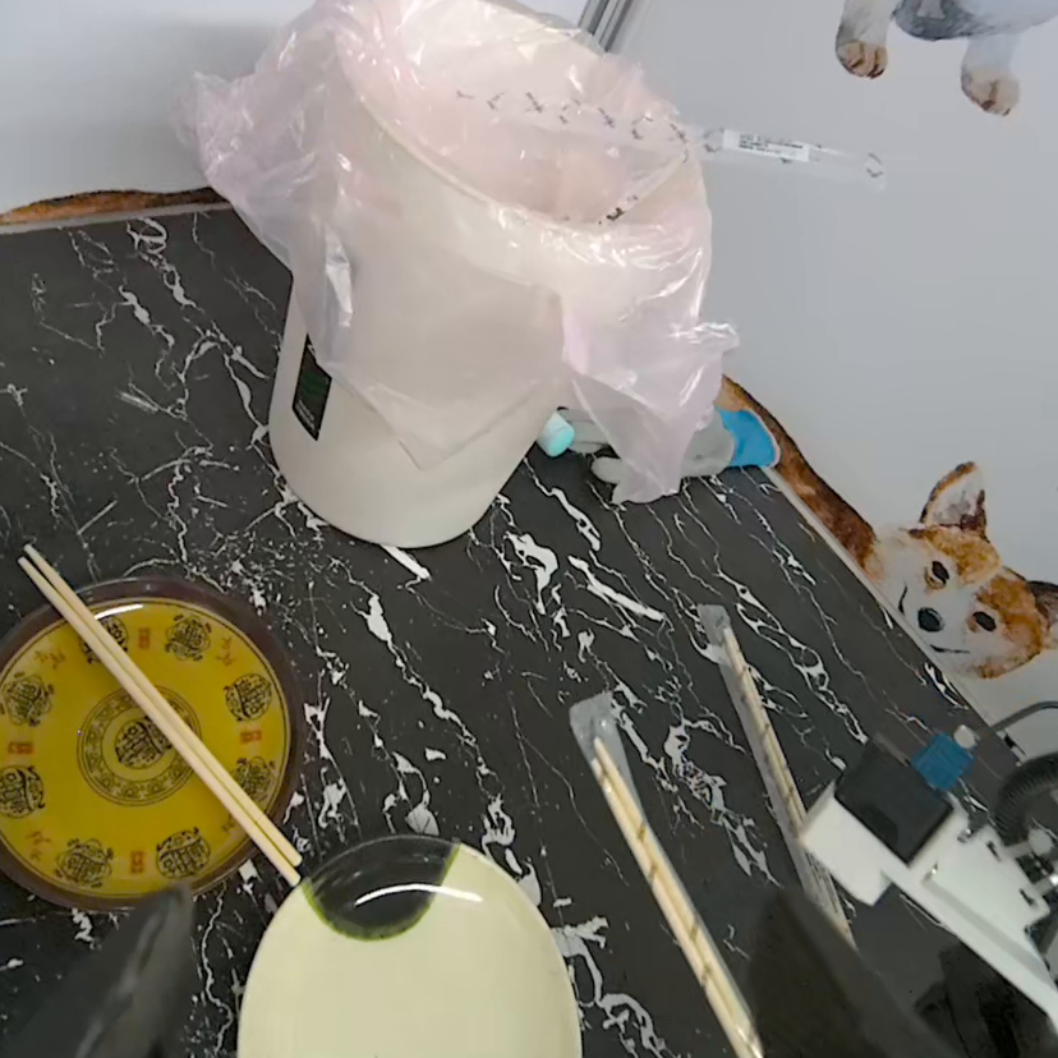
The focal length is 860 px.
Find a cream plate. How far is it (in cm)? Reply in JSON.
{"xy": [409, 1048], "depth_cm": 36.1}
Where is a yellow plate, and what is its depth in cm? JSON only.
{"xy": [93, 813], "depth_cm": 37.2}
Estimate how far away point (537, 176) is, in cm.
43.6
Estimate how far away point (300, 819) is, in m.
0.407
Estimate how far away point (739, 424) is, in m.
0.722
